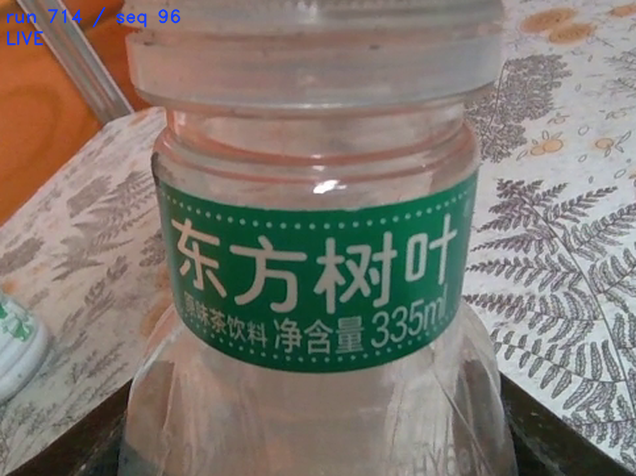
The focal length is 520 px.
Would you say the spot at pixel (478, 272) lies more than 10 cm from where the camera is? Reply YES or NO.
YES.
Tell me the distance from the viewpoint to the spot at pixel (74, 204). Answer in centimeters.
49.9 cm or so.
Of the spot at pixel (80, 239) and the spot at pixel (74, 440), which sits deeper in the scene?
The farther one is the spot at pixel (80, 239).
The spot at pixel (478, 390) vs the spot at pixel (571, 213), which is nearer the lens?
It looks like the spot at pixel (478, 390) is nearer.
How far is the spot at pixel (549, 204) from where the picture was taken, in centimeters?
Its depth is about 23.5 cm.
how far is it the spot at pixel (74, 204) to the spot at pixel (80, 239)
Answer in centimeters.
It's about 9.2 cm.
